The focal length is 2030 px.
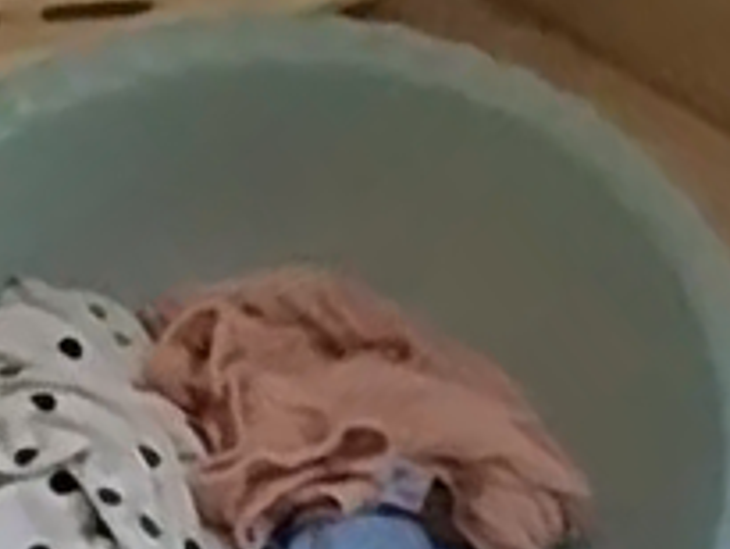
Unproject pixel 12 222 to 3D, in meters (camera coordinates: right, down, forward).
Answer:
(-0.154, -0.023, 0.883)

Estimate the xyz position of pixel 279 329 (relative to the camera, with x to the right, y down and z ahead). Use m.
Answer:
(-0.039, 0.025, 0.928)

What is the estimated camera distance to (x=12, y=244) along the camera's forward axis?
0.886m

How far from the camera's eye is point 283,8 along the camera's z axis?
0.948 m

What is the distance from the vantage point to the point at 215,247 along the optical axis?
0.918 meters

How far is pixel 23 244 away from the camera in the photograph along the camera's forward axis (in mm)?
890

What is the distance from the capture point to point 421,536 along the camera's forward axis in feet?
2.774

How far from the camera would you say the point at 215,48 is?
0.891 metres

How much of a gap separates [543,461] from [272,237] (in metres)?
0.164

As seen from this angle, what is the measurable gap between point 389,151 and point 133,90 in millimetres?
116

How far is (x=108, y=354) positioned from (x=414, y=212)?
15.5 centimetres

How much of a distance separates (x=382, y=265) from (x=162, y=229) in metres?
0.101

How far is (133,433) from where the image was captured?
804 mm

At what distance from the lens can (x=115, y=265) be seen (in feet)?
2.986

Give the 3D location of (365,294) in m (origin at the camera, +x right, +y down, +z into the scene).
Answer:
(0.000, 0.009, 0.920)

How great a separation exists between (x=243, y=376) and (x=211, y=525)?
2.86 inches

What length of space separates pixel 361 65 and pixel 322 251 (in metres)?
0.090

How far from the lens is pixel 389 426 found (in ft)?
2.804
